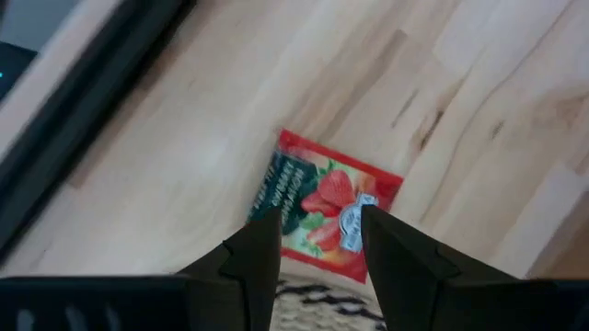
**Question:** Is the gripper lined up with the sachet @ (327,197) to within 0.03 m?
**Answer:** Yep

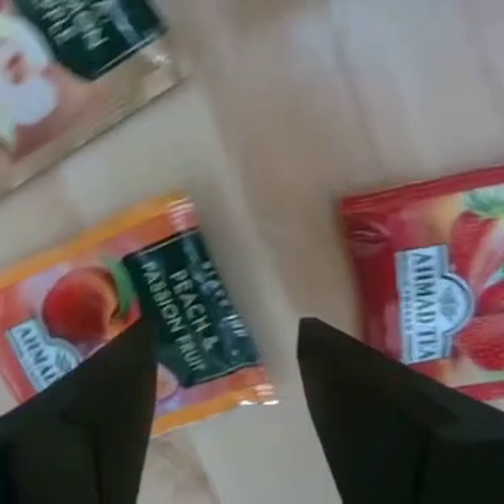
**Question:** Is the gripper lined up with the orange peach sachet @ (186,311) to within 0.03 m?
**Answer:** Yep

